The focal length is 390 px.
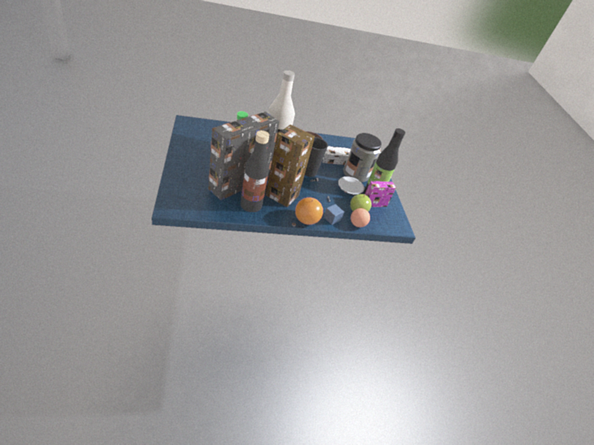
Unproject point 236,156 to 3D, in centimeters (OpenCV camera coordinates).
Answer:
(-15.7, -17.2, 102.2)

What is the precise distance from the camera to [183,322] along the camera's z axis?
176.4cm

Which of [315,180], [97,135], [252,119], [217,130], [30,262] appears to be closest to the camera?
[217,130]

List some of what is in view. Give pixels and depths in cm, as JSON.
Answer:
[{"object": "bottle", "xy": [255, 175], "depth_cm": 99.4}, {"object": "cup", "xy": [315, 156], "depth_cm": 118.9}, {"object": "jar", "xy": [362, 156], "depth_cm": 121.0}]

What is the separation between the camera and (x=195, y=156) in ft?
3.956

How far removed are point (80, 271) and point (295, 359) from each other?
42.37 inches

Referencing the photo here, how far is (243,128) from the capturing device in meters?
1.003

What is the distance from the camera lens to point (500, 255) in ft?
8.327

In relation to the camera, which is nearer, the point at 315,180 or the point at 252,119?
the point at 252,119

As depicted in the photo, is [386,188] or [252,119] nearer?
[252,119]

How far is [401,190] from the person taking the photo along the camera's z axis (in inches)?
111.51

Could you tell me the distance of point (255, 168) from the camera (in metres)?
0.984

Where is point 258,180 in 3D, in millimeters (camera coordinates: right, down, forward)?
(-99, -107, 1006)

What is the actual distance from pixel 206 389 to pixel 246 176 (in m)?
0.997

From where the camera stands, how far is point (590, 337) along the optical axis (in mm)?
2196

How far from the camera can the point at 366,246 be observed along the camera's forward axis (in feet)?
7.700

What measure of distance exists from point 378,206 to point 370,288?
100.9 centimetres

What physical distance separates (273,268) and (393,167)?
3.588ft
